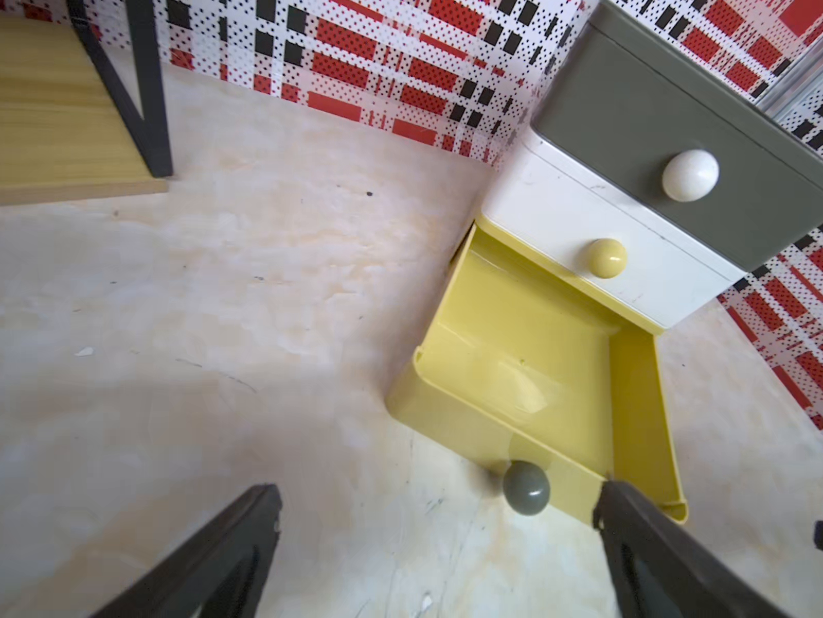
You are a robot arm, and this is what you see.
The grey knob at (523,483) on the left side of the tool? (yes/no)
No.

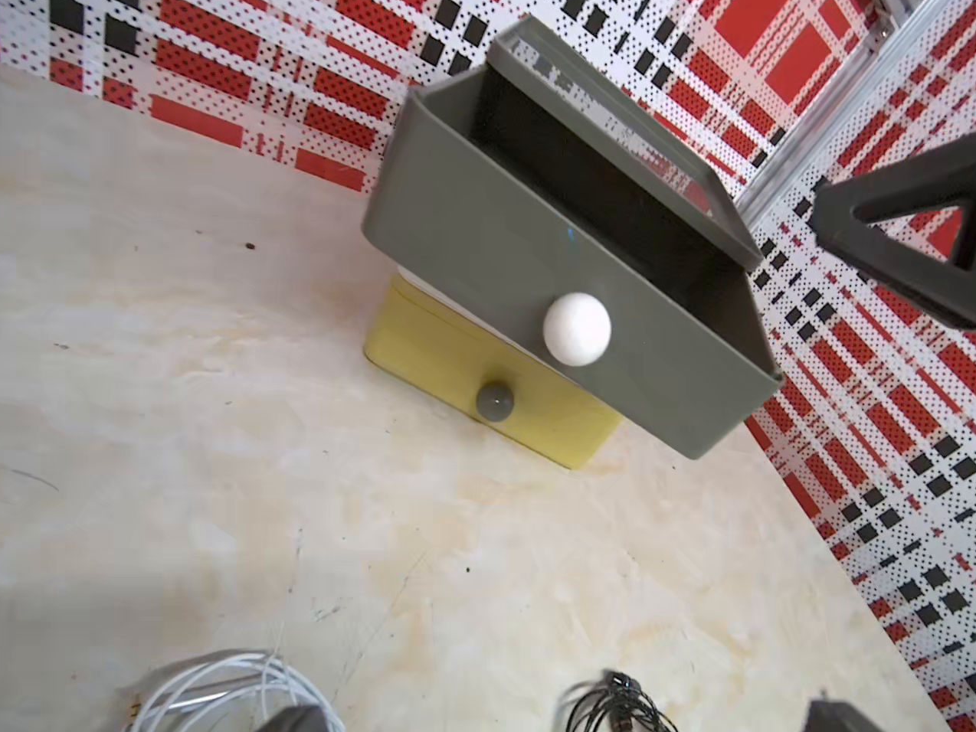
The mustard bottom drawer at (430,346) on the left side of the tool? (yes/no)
Yes.

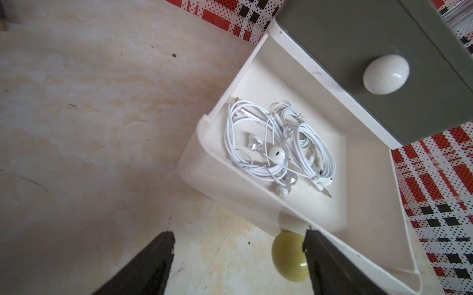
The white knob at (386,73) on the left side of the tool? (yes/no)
No.

